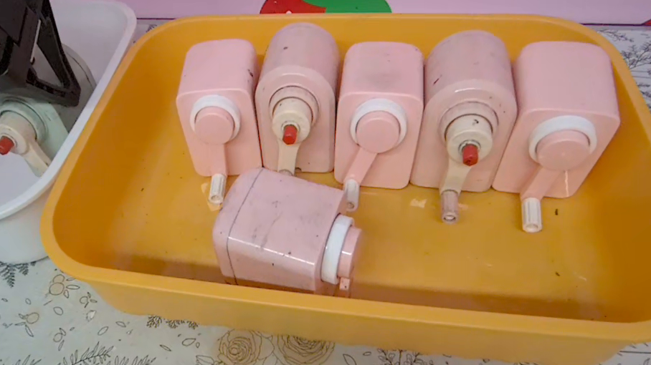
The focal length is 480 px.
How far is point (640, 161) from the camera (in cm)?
27.6
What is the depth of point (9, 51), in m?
0.290
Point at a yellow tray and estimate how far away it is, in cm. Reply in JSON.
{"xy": [477, 288], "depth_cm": 30.9}
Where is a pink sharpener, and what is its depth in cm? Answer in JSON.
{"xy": [286, 240], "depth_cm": 24.7}
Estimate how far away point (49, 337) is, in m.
0.323
